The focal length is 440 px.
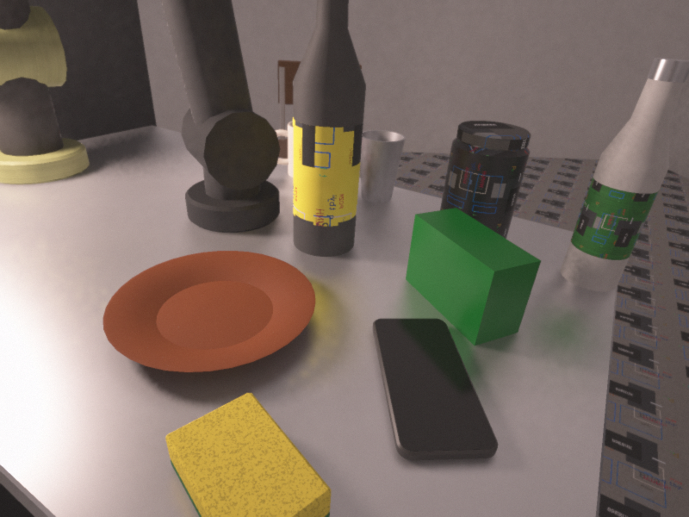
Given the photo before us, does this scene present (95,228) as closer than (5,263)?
No

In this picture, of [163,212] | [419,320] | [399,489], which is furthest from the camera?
[163,212]

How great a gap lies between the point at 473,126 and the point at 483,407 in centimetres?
31.5

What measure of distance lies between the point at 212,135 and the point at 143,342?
0.246 metres

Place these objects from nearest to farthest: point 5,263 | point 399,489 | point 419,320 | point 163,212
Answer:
1. point 399,489
2. point 419,320
3. point 5,263
4. point 163,212

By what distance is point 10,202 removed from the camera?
593 millimetres

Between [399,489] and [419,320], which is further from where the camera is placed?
[419,320]

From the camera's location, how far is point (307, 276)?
47.5cm

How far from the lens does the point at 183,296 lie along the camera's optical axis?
1.386 feet

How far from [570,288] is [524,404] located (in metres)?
0.203

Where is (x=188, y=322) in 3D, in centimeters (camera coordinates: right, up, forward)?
(-13.9, -5.7, 38.9)

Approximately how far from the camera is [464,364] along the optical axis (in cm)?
36.8

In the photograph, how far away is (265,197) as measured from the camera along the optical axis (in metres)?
0.568

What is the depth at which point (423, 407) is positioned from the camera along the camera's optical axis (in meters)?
0.316

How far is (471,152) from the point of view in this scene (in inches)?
18.73

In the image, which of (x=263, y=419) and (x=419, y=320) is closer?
(x=263, y=419)

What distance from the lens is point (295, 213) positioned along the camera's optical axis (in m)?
0.507

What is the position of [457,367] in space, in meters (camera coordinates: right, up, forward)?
(0.092, -0.088, 0.353)

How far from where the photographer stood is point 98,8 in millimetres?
816

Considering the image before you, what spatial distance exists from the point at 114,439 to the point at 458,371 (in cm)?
25.3

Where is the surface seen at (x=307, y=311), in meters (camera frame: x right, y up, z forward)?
(-0.033, -0.048, 0.392)

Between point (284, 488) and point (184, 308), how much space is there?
219mm

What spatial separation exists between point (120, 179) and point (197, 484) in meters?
0.584
